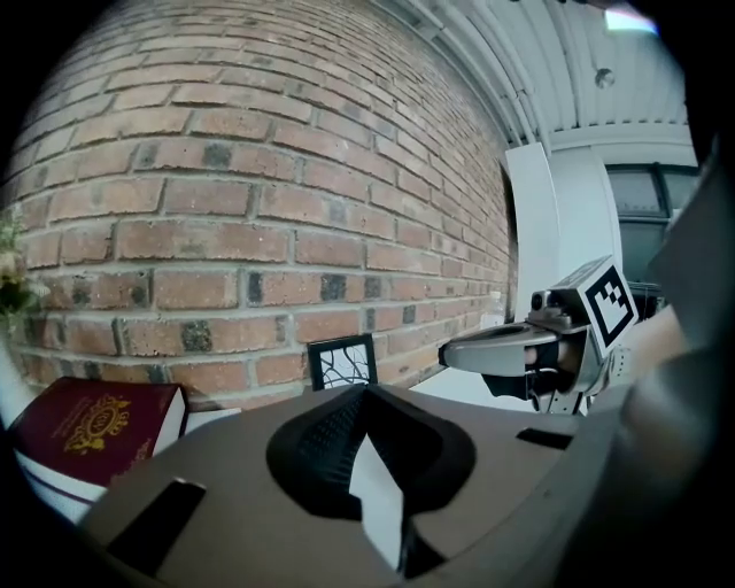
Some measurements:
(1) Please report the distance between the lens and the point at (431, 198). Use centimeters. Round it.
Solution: About 40 centimeters.
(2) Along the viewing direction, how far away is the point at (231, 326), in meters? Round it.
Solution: It's about 0.19 meters away.
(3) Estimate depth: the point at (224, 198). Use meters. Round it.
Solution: The depth is 0.17 meters.
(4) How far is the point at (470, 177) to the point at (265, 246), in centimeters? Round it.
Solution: The distance is about 74 centimeters.
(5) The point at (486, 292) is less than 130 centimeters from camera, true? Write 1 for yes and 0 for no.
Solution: 1
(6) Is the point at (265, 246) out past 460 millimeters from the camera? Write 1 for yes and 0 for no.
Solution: 0
